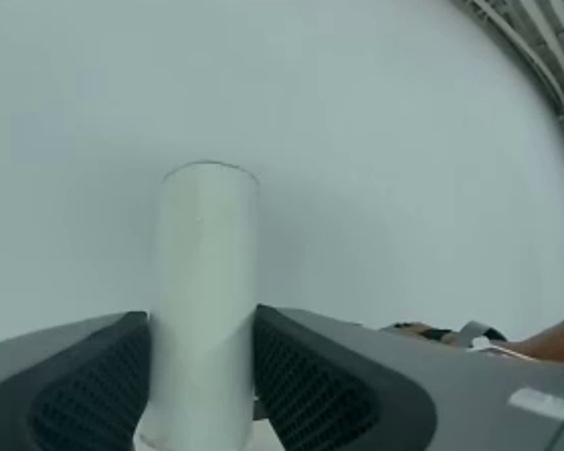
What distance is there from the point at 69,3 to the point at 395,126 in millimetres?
641

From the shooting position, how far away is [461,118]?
86.3cm

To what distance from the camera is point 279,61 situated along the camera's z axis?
0.472 metres

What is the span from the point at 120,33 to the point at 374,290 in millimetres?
547

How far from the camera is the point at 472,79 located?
1025mm

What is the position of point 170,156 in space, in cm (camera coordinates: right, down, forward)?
(-13.2, -8.1, 34.2)

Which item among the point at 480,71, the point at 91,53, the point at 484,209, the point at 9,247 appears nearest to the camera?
the point at 9,247

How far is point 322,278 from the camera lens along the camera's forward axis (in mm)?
450

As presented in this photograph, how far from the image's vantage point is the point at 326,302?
448 millimetres

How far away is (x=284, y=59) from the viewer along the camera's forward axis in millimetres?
479

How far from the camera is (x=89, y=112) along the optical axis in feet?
0.948

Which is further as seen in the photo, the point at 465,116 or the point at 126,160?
the point at 465,116

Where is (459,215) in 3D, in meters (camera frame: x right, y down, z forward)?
(0.428, -0.011, 0.724)

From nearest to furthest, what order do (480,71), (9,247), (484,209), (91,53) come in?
(9,247)
(91,53)
(484,209)
(480,71)

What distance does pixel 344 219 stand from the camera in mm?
492

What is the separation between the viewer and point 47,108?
0.259 metres

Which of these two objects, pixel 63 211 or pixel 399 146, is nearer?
pixel 63 211

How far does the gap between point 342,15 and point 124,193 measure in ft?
2.116

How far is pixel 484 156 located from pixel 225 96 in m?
0.875

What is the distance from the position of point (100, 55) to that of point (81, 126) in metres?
0.107

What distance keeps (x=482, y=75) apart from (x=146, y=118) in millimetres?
1390

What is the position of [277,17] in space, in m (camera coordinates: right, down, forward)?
(0.008, -0.387, 0.495)

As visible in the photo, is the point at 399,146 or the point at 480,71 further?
the point at 480,71
